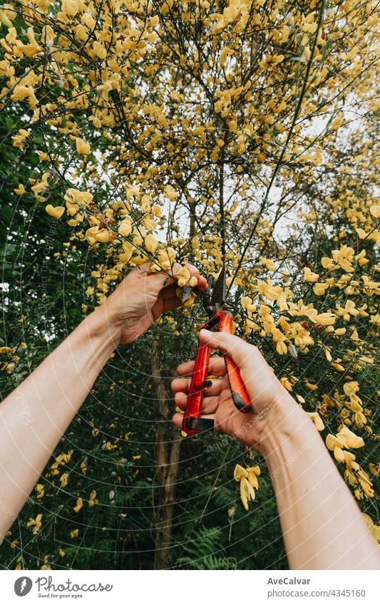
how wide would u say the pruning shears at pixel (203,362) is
Roughly 5.0 cm
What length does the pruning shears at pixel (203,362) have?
Roughly 19.1 cm
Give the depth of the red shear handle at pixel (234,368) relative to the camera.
Roughly 42.2 cm
